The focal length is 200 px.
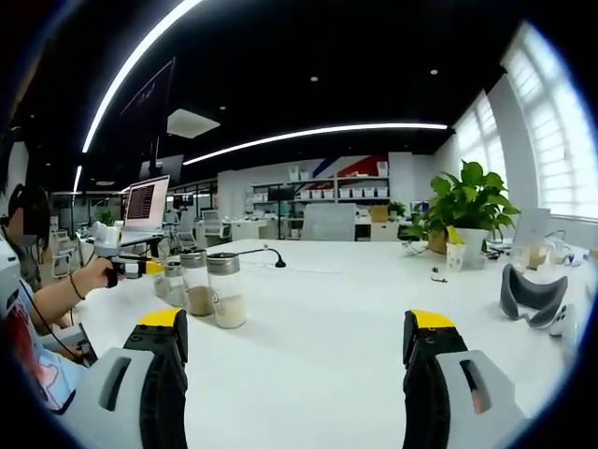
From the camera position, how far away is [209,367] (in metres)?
0.183

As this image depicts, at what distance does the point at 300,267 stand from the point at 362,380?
50.3 centimetres

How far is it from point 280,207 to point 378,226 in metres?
2.266

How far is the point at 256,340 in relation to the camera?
257mm

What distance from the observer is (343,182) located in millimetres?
5217

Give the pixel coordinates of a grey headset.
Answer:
(527, 297)

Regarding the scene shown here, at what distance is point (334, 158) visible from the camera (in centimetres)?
532.4

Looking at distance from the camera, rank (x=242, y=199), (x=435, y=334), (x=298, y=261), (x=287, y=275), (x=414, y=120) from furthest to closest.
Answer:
(x=242, y=199), (x=414, y=120), (x=298, y=261), (x=287, y=275), (x=435, y=334)

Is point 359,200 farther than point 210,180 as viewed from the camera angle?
No

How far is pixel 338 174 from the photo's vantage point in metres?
5.280

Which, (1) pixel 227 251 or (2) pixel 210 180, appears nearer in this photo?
(1) pixel 227 251

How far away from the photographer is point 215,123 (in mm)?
2949

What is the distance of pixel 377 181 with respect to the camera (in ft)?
15.905

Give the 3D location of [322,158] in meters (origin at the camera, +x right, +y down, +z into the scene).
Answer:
(0.742, -1.875, 5.435)

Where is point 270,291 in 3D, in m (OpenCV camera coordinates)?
(-0.064, 0.163, 0.454)

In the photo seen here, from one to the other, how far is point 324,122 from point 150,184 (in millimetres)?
3713

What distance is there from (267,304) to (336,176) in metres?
5.215

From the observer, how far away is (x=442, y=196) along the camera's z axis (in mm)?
544

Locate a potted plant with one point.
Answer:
(467,213)
